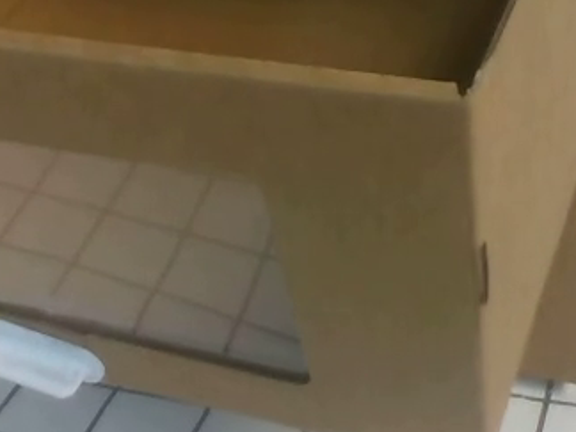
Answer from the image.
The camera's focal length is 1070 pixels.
Guess how far point (x=408, y=59) is from the lens. [inches]
About 16.7 inches.
Work out how far point (x=136, y=180) is from the camera's viewpoint. [inches]
About 9.9 inches.
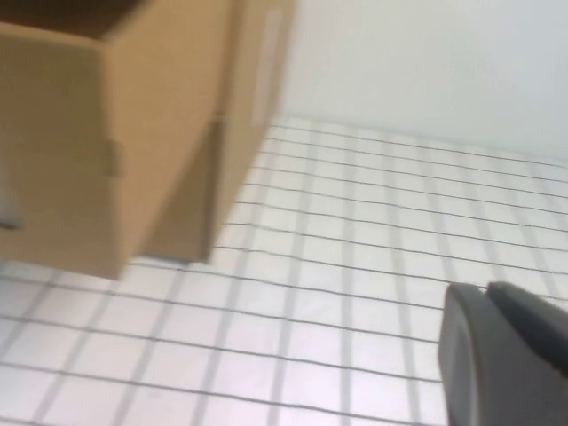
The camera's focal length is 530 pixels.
Guess how far point (x=395, y=258) is from the lens. [inches]
About 20.2 inches.
Work out how far point (x=91, y=209) is from the camera's viewpoint. [inches]
About 9.2 inches.
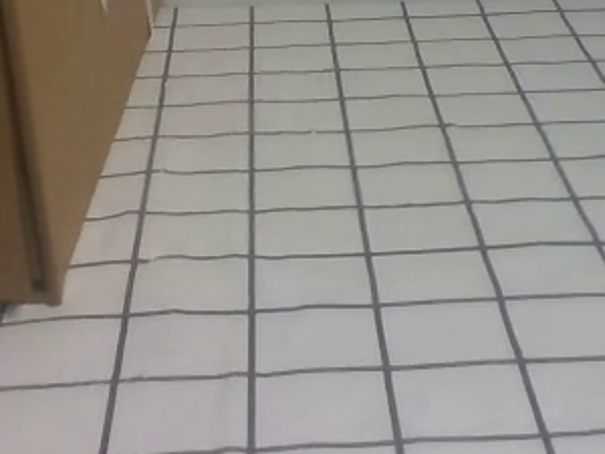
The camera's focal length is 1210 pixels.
Guess how far point (x=216, y=309) is from the lens. [inches]
About 18.6 inches.
Work out how far point (x=279, y=128) is from the camera's viewpoint. [inches]
About 24.2 inches.
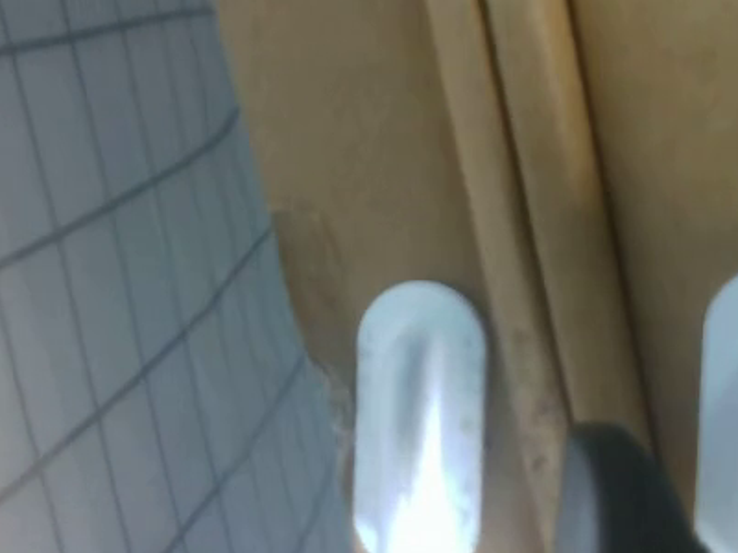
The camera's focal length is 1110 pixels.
Guess how far point (x=526, y=148) is from the lens. [inches]
About 5.2 inches.
Work out how far point (x=539, y=417) is from the camera's viewpoint. [inches]
About 5.6 inches.
